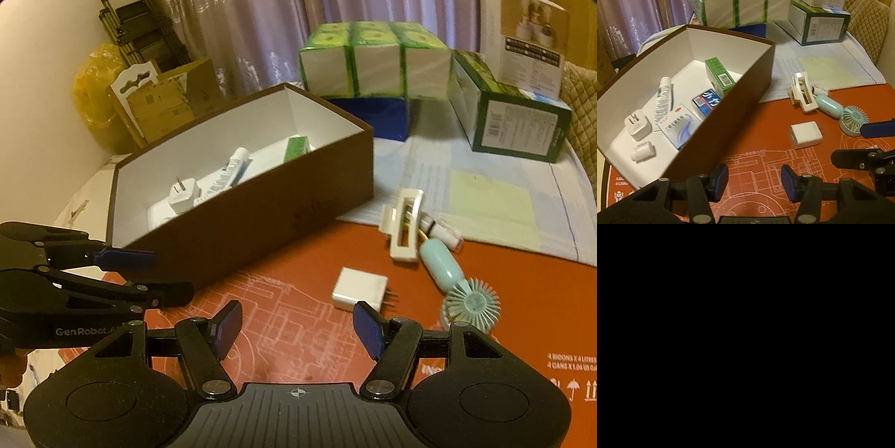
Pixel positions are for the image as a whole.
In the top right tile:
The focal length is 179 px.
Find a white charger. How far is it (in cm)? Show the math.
Location: (806, 134)
Endpoints: (803, 122), (808, 146)
Size in pixels = √((808 − 803)² + (146 − 122)²) = 25 px
Real size ≈ 4.4 cm
Depth = focal length × real size / size in pixels = 179 × 4.4 / 25 = 31.5 cm
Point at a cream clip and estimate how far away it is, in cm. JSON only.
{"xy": [804, 94], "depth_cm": 36.8}
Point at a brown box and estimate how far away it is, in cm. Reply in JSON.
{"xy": [721, 137], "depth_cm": 26.9}
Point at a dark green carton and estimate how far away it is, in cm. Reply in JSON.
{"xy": [821, 27], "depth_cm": 49.1}
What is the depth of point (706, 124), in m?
0.210
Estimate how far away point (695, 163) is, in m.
0.219
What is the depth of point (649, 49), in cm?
31.5
